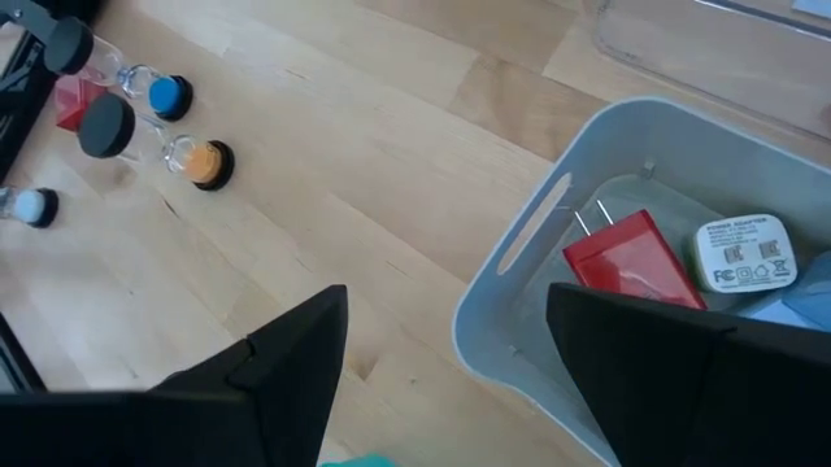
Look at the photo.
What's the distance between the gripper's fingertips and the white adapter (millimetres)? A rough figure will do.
Close to 149 millimetres.
